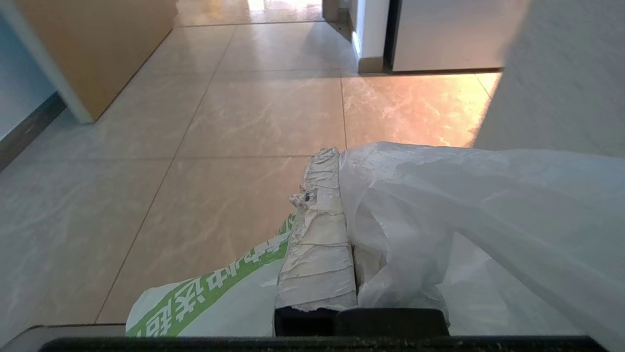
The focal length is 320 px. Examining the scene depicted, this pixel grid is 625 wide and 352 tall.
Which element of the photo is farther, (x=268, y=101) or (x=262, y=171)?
(x=268, y=101)

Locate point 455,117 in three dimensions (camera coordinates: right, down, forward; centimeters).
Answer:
(55.3, -23.6, 121.9)

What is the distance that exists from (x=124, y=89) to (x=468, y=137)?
4.954ft

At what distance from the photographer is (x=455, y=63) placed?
4.639 feet

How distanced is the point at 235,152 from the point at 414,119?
690 millimetres

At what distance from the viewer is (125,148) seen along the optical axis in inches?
45.78

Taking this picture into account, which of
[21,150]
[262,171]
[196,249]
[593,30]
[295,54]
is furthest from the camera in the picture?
[295,54]

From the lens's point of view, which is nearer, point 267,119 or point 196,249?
point 196,249

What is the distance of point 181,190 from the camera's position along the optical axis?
3.310 ft

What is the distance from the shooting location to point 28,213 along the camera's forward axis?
965 mm

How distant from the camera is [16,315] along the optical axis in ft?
2.452

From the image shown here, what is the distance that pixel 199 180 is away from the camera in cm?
103.4

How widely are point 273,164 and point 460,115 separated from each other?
75.6 cm

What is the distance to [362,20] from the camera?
54.26 inches

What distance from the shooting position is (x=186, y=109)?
1.329 meters

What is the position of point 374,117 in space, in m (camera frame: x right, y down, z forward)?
(0.242, -0.239, 1.239)

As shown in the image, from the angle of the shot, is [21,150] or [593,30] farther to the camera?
[21,150]

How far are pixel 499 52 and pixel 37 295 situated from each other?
1.806 metres

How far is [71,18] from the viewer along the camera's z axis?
3.831 ft

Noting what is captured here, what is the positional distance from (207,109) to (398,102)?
2.618 feet

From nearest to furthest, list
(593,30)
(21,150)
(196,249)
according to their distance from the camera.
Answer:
(593,30), (196,249), (21,150)

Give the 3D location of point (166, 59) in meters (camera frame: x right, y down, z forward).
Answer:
(-0.777, -0.629, 1.665)

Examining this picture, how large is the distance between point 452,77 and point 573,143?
4.714 feet
